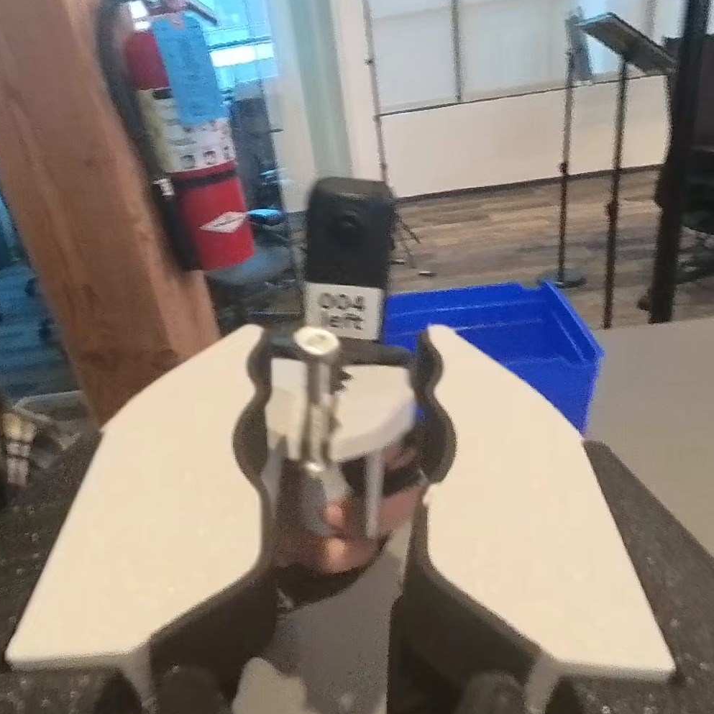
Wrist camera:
The bolt near (313,402) has a depth from the camera of 17.2 cm.
The estimated depth of the spot at (14,707) from the camera is 5.5 cm.
Comparing the spot at (121,196) and the spot at (478,369), the more distant object is the spot at (121,196).
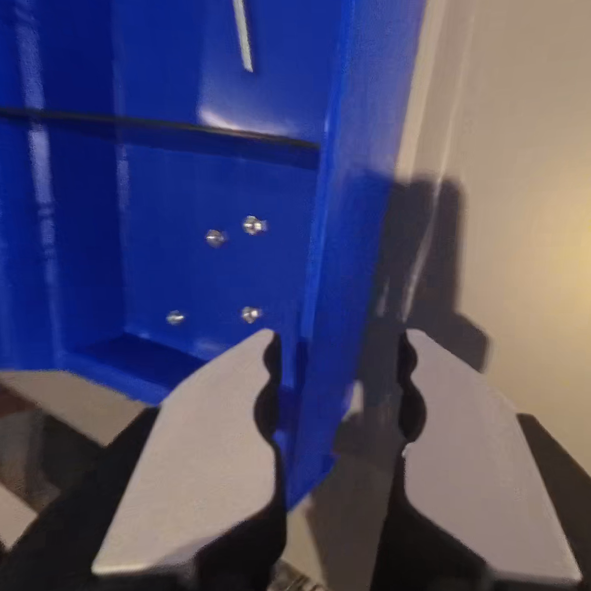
The blue bin near (360,139) has a depth from the camera of 14.7 cm.
The estimated depth of the spot at (351,334) from the camera is 19.6 cm.
Comparing the spot at (129,155) and the spot at (72,456), the more distant object is the spot at (72,456).
